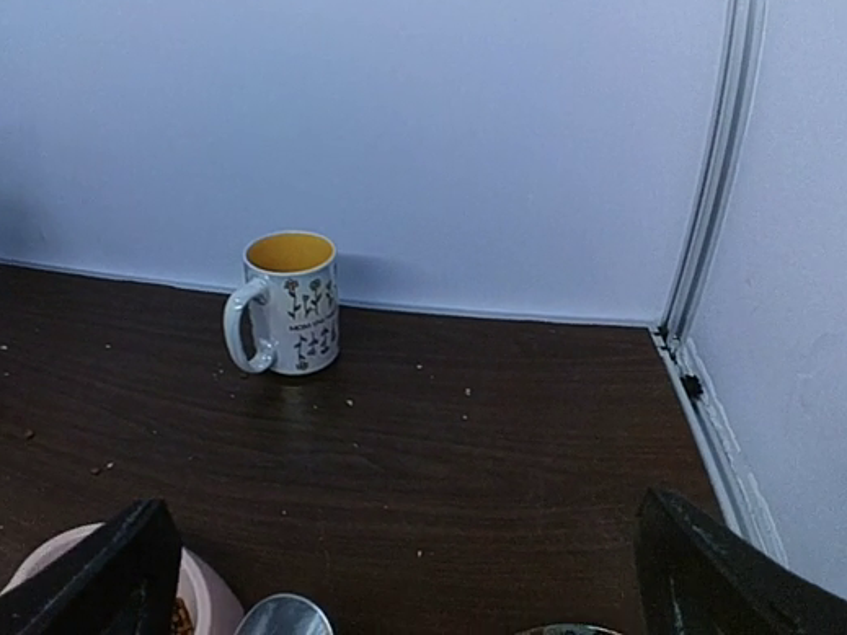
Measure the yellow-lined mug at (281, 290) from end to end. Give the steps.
True size ~ 13.6 cm
Edges: (281, 232), (281, 373)
Apparent size = 373 - 232 = 141 px
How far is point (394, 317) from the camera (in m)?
0.62
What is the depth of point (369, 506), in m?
0.39
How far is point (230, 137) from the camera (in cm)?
60.8
